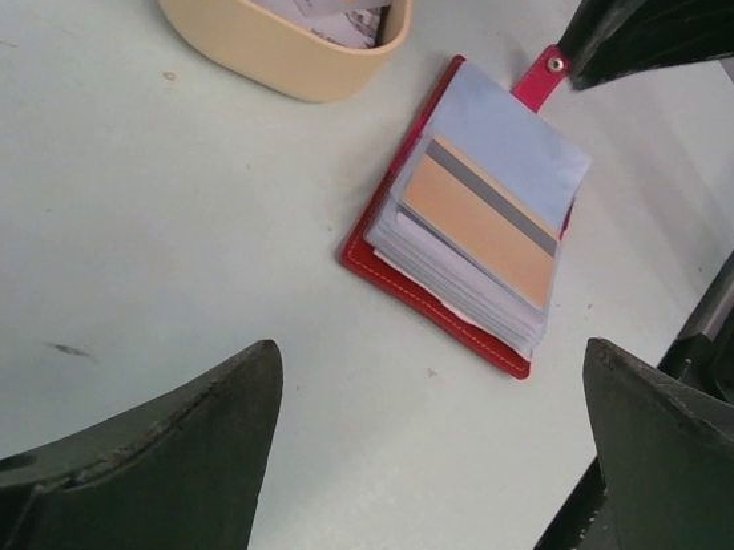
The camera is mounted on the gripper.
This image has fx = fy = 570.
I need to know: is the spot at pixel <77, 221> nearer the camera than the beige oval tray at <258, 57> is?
yes
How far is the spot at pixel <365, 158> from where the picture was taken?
~0.271 meters
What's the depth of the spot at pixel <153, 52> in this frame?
~0.240 meters
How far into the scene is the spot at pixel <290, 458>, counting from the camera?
~0.205 meters
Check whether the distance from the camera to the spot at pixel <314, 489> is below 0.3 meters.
yes
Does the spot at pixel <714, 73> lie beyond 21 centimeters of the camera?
yes
